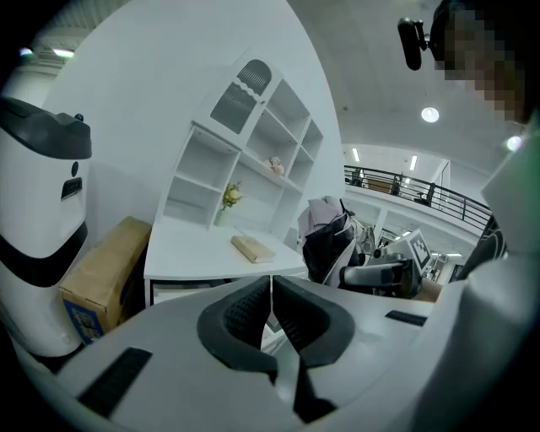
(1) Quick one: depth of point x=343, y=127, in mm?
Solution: 4225 millimeters
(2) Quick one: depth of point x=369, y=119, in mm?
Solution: 3405 millimeters
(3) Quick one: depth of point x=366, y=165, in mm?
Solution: 4693 millimeters
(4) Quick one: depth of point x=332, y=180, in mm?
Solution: 2057 millimeters
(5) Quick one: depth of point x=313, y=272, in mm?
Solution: 198 millimeters
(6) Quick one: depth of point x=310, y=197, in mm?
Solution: 1705 millimeters
